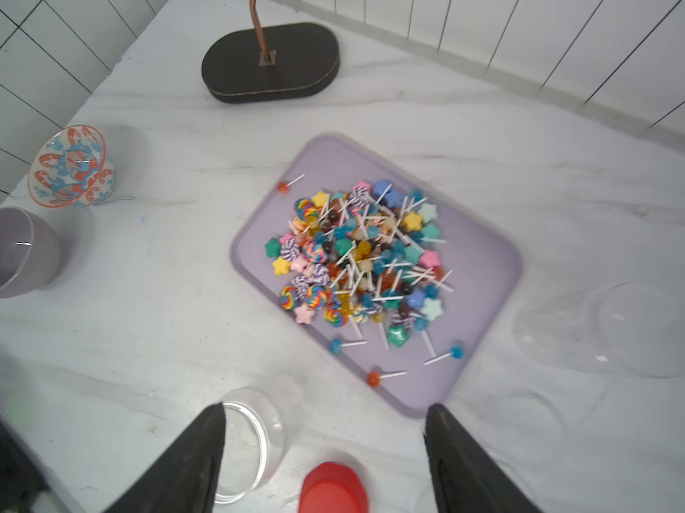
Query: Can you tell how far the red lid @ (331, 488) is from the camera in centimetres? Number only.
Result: 27.9
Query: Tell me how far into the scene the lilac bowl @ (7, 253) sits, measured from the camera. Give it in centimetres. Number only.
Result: 37.7
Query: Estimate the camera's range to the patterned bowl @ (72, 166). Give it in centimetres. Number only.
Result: 40.7
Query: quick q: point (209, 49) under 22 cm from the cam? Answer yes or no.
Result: No.
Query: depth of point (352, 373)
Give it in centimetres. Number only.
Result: 32.2
